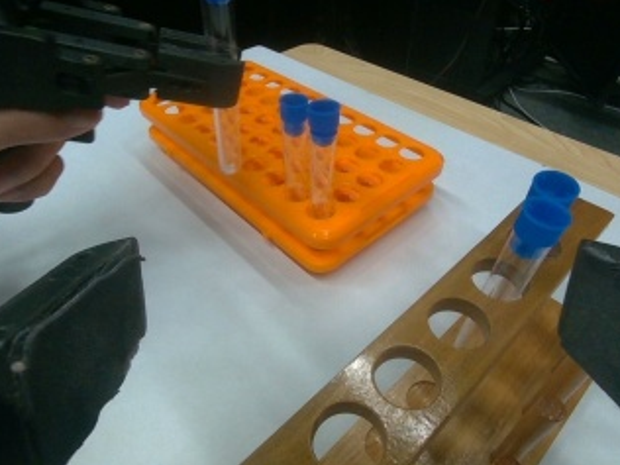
I'd like the distance from the camera to the wooden rack at pixel (442,379). I need it in inches.
5.6 in
If I'm looking through this camera, how far away is pixel (228,271)? I need it in inches.
11.5 in
Please report the distance between the lens and pixel (599,138). I need it in inches.
60.8 in
Depth reading at pixel (291,409)? I need it in inches.
8.8 in
Tell me how far into the scene pixel (566,159) sits, measured from the camera. I need it in inches.
16.2 in
Determine whether pixel (558,126) or pixel (409,171) is closer to the camera.
pixel (409,171)
Find the distance between pixel (475,375) and the camera. I need it in inches.
5.7 in
